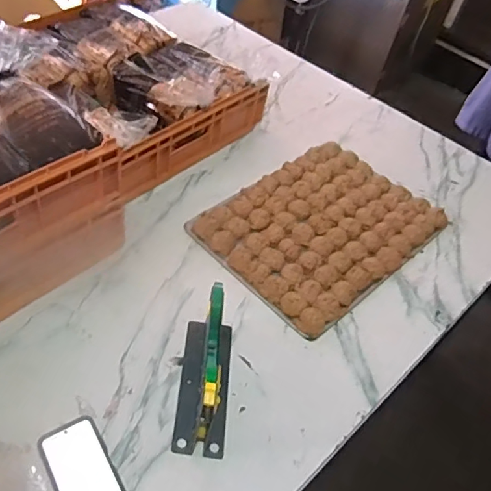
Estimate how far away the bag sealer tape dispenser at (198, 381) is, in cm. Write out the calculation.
Endpoints: (219, 282), (203, 455)
True size ≈ 24.5 cm
Size in the image = sqrt((219 - 203)^2 + (455 - 282)^2) = 174 px
Focal length ≈ 500 px
Depth = focal length * true size / size in the image = 500 * 24.5 / 174 = 70.4 cm
